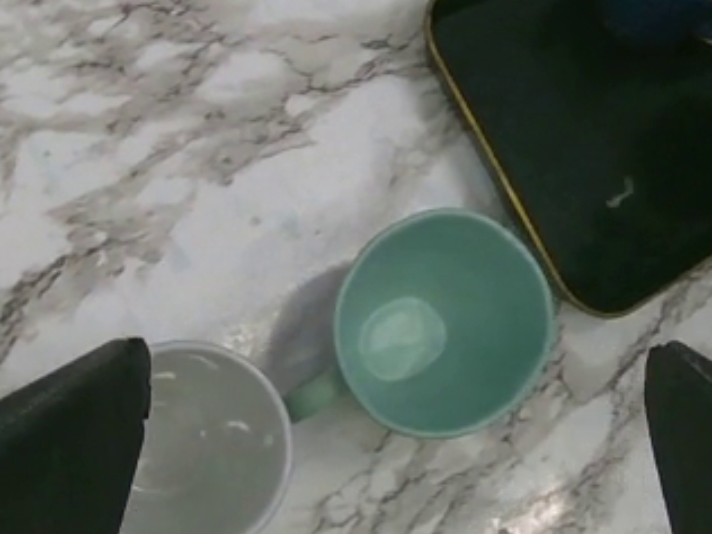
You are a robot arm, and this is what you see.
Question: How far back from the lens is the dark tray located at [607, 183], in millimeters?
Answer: 448 mm, roughly.

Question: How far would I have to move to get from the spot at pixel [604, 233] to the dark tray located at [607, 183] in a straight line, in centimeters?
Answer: About 2.7 cm, straight-line.

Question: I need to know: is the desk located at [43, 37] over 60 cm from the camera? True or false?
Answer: False

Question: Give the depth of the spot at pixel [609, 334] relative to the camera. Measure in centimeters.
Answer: Close to 43.5 cm.

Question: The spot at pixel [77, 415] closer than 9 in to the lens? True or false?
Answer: True

